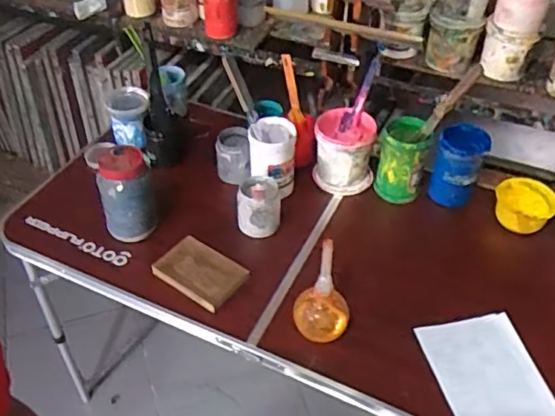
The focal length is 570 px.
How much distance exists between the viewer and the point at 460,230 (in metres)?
1.20

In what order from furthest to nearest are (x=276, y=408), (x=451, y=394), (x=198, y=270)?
(x=276, y=408)
(x=198, y=270)
(x=451, y=394)

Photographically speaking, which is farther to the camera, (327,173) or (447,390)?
(327,173)

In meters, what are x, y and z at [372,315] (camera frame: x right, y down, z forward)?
(0.182, 0.205, 1.106)

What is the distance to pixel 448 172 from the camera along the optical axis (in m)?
1.17

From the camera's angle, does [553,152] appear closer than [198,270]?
No

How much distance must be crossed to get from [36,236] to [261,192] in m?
0.46

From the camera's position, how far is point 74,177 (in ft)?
4.11

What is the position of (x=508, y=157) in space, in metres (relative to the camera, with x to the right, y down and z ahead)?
(0.839, -0.182, 2.121)

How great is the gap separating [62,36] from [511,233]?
1374 mm

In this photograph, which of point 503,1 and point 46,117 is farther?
point 46,117

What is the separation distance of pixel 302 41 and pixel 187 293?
2.784ft

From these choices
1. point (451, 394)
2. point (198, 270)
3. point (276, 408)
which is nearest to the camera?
point (451, 394)

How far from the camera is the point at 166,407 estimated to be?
1.59 metres

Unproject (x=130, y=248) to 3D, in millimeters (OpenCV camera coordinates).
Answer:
(-288, 79, 1116)

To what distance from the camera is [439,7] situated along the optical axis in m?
1.32

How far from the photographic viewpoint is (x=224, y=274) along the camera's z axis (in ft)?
3.43

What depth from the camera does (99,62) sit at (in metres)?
1.66

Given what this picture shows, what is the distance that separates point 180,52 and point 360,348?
999mm

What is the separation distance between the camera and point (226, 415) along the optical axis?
5.144 ft

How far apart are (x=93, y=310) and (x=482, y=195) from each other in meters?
1.10

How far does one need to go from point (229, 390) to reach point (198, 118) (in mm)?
760

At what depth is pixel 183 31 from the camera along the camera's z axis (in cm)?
157.0
